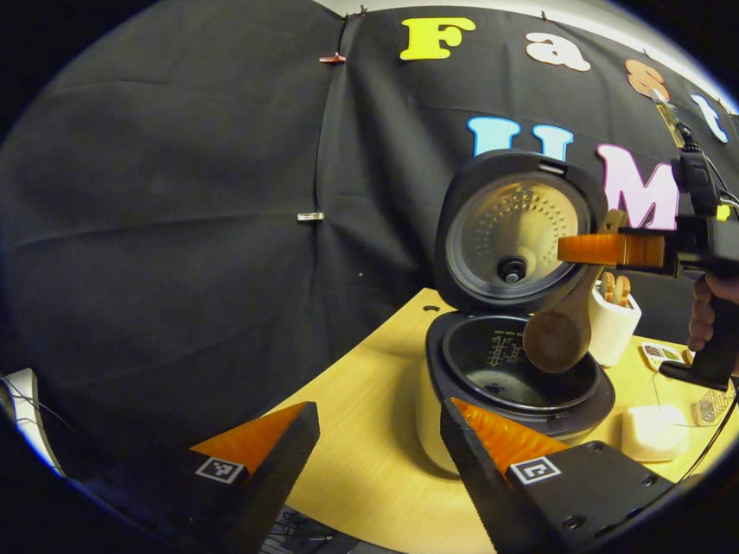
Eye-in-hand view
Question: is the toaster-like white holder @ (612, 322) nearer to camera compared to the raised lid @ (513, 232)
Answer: no

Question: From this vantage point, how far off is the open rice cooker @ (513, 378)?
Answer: 14.7 inches

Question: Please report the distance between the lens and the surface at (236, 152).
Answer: 24.1 inches

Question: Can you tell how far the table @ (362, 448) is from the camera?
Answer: 12.0 inches

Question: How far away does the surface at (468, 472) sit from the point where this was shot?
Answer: 3.2 inches

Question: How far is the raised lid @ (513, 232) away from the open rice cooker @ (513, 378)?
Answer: 10.2 inches

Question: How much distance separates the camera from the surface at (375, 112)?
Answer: 32.2 inches

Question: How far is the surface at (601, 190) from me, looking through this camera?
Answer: 9.3 inches

